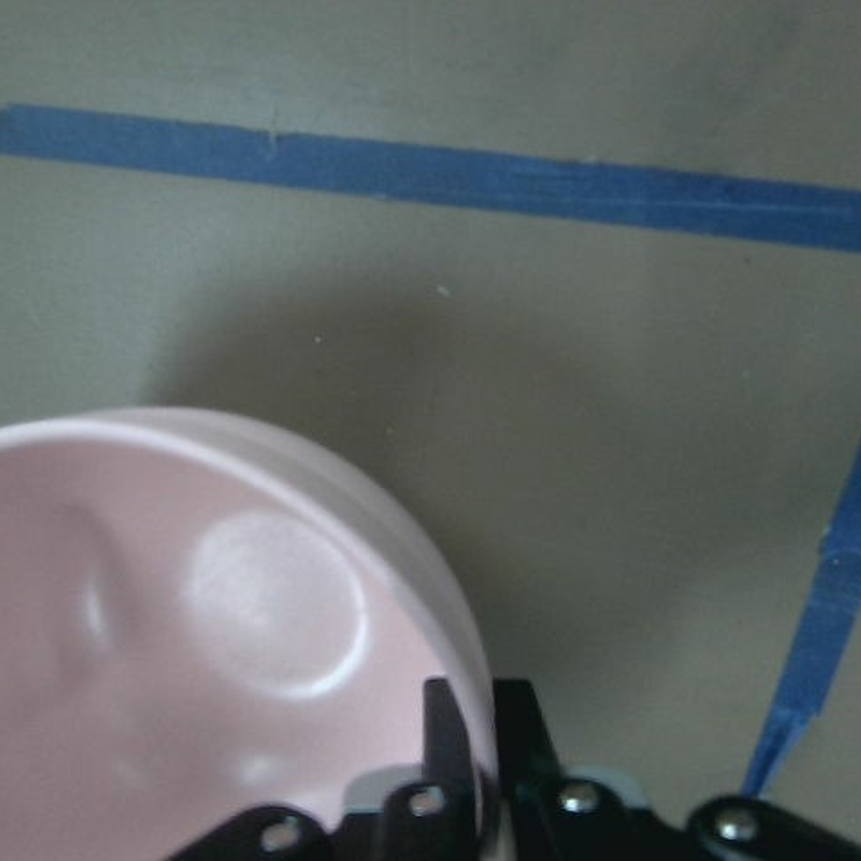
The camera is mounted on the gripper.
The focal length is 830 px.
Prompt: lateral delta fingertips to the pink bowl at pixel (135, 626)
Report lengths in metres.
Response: The lateral offset of the pink bowl at pixel (135, 626) from the gripper fingertips is 0.075 m left.

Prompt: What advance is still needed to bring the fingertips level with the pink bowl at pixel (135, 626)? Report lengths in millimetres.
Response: In the pointing direction, the distance still to close between the jaws and the pink bowl at pixel (135, 626) is 27 mm.

